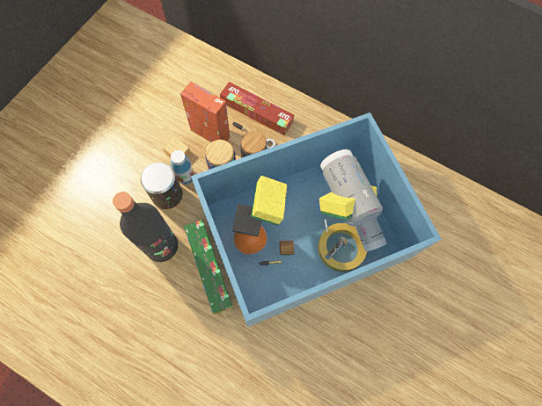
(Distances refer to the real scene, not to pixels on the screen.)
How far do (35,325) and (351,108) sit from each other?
1072 millimetres

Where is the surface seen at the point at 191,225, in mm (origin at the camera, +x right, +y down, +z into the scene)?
(-177, 50, 933)

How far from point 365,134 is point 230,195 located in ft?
1.101

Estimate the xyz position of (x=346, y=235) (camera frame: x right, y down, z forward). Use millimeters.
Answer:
(174, 76, 972)

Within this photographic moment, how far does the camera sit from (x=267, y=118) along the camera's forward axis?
1031 millimetres

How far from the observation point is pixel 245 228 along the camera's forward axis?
837 millimetres

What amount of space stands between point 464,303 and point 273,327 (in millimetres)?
426

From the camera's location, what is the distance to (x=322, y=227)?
0.978 m

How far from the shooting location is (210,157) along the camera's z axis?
2.958 ft

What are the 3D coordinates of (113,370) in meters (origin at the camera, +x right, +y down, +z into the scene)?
(-0.323, 0.344, 0.861)

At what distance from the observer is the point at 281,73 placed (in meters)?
1.419

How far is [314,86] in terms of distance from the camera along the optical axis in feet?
4.536

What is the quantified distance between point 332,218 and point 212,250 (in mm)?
289

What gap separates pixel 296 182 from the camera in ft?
3.325

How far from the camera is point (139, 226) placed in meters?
0.737

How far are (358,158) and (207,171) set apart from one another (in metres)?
0.386

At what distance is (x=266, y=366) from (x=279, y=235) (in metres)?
0.283

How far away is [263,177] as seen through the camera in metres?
0.850
